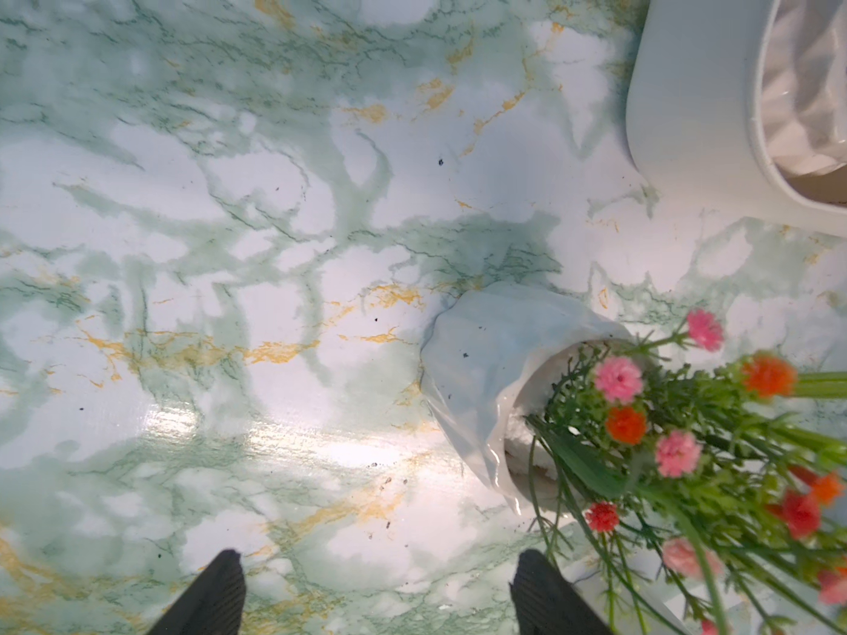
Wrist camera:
Operator: gripper cam: up or down to line up with the potted gypsophila @ <693, 478>?
[a] up
[b] down
Robot: a
Operator: Gripper vs the seated pink gypsophila @ <616, 374> in the camera picture: move up or move down to point straight at it?
[a] up
[b] down
Robot: a
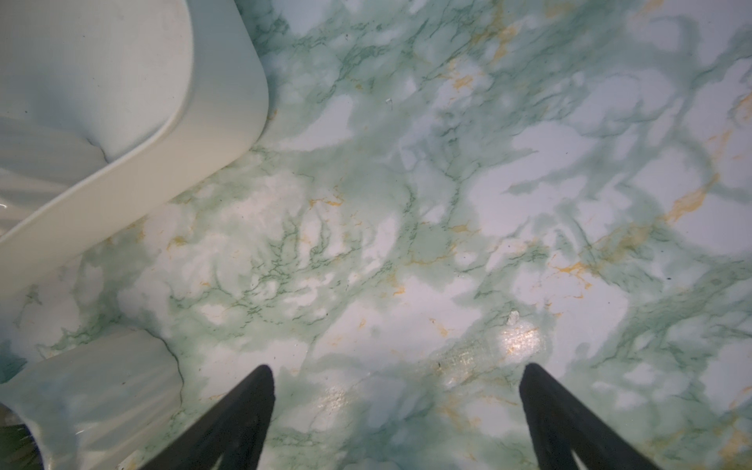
Operator: gripper cam: up or down to line up with the white pot @ <95, 398>?
[a] down
[b] up
Robot: a
